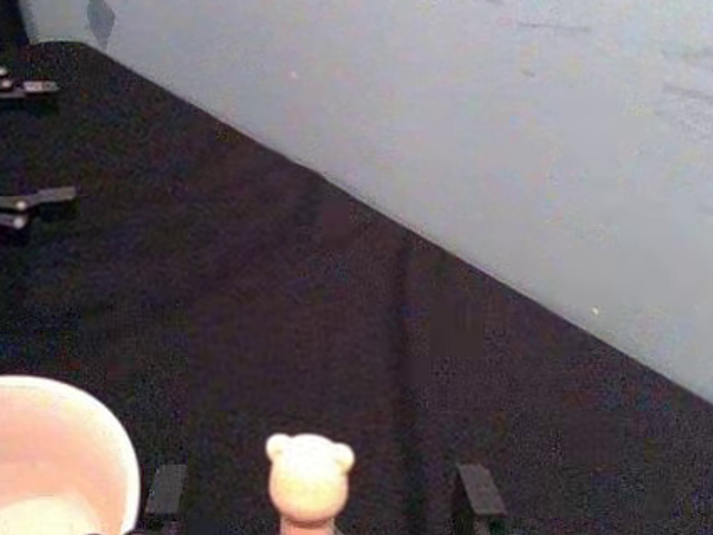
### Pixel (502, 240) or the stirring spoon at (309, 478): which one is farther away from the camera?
Pixel (502, 240)

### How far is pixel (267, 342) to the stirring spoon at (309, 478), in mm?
265 mm

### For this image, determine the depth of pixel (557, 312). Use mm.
457 mm

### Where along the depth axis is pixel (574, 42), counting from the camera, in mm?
374 mm

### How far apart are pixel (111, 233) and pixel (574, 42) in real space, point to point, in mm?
342 mm

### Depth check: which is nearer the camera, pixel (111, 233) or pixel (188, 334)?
Pixel (188, 334)

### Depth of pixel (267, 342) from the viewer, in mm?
413 mm

